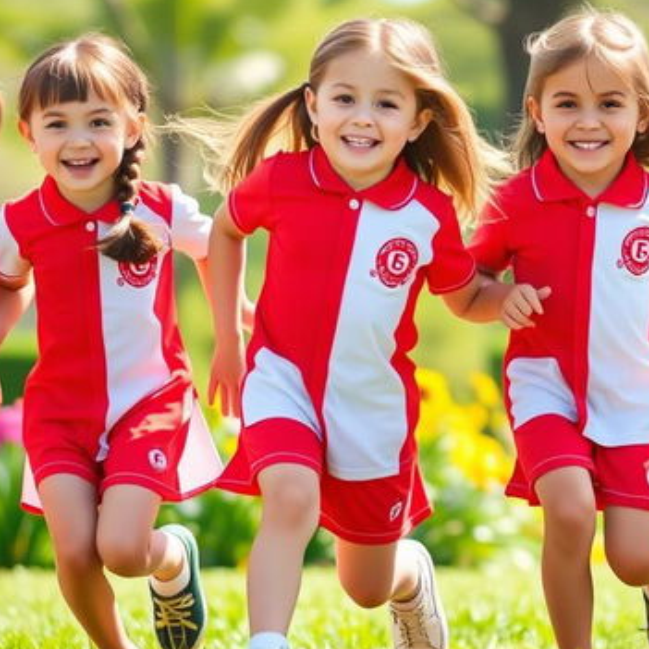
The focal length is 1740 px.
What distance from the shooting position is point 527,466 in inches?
173

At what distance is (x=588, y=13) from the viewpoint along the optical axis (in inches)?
184

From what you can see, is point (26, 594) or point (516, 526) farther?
point (516, 526)

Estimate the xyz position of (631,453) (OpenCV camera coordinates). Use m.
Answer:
(0.78, 0.33, 4.41)

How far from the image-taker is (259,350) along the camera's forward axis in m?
4.45

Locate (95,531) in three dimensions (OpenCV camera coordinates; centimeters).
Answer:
(-58, 52, 443)

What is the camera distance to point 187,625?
4.75 metres

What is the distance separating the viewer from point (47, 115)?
4576 millimetres

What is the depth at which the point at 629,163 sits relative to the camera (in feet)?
15.2

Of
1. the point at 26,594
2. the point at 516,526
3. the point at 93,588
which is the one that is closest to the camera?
the point at 93,588

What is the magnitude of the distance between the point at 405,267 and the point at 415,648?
1066mm

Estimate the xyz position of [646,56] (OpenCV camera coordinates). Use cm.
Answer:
(86, -72, 462)

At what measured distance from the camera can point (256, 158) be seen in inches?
188

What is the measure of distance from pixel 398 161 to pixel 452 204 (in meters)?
0.20

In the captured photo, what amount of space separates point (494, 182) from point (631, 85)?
0.55 m

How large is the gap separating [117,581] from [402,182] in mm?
3444

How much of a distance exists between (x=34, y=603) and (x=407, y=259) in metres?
2.33

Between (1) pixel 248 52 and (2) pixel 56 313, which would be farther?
(1) pixel 248 52

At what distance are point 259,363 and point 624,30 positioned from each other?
1.32 meters

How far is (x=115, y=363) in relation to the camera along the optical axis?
14.9 ft

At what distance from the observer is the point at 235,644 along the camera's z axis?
17.3ft

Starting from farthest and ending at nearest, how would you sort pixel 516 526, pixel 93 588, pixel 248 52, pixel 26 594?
1. pixel 248 52
2. pixel 516 526
3. pixel 26 594
4. pixel 93 588

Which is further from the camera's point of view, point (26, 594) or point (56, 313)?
point (26, 594)
